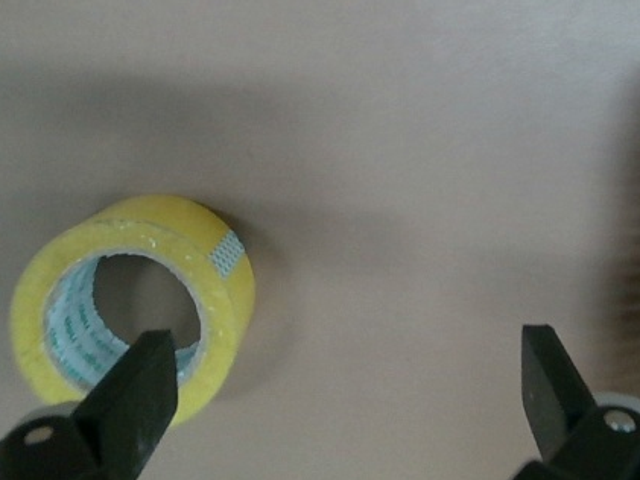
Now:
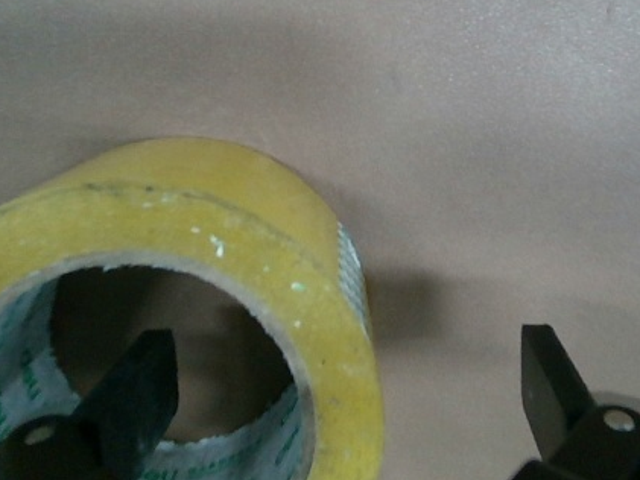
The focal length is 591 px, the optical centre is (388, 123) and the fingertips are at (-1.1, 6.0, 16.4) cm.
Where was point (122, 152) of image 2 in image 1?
[118, 203]
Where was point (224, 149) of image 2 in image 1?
[165, 198]
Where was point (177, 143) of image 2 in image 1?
[143, 197]
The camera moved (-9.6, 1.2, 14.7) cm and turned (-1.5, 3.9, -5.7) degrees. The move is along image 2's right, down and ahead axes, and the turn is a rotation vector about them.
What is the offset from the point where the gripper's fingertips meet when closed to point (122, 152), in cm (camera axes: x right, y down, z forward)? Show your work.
Same point in image 1: (118, 203)
Lens distortion: small
With the camera's turn undone = (118, 203) rotated by (1.5, -3.9, 5.7) degrees = (62, 160)
Shift in x = 62 - 122 = -60 px
Pixels from centre = 62 - 388 = -326 px
Depth = (focal length * move right - pixels from centre * move ahead) / shift = (591 * (-9.6) - (-326) * 14.7) / (-60) = (-5673.6 - (-4792.2)) / (-60) = -881.4 / (-60) = 14.7 cm
Right of the camera = (x - centre x) * depth / focal length = (122 - 388) * 14.7 / 591 = -6.6 cm
Down from the camera = (y - centre y) * depth / focal length = (152 - 123) * 14.7 / 591 = 0.7 cm
From the fingertips = (right, down, depth) - fingertips = (-6.6, 0.7, 14.7) - (-1.1, 6.0, 16.4) = (-5.5, -5.3, -1.7) cm
Is that point where the fingertips would close? no
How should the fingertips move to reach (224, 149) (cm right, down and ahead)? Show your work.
Same point in image 1: (165, 198)
Lens distortion: small
With the camera's turn undone = (165, 198) rotated by (1.5, -3.9, 5.7) degrees = (113, 159)
Shift in x = 113 - 224 = -111 px
Pixels from centre = 113 - 388 = -275 px
Depth = (focal length * move right - pixels from centre * move ahead) / shift = (591 * (-9.6) - (-275) * 14.7) / (-111) = (-5673.6 - (-4042.5)) / (-111) = -1631.1 / (-111) = 14.7 cm
Right of the camera = (x - centre x) * depth / focal length = (224 - 388) * 14.7 / 591 = -4.1 cm
Down from the camera = (y - centre y) * depth / focal length = (149 - 123) * 14.7 / 591 = 0.6 cm
From the fingertips = (right, down, depth) - fingertips = (-4.1, 0.6, 14.7) - (-1.1, 6.0, 16.4) = (-3.0, -5.4, -1.7) cm
Is that point where the fingertips would close? no
